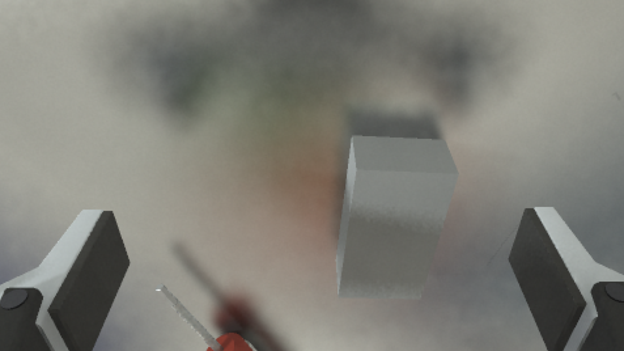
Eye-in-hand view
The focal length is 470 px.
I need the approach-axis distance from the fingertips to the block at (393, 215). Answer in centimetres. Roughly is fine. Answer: About 2 cm along the axis.
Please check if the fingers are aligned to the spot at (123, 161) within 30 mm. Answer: no
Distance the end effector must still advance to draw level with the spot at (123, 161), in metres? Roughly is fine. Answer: That'd be 0.03 m.
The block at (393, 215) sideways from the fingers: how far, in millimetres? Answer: From here, 22 mm to the right.
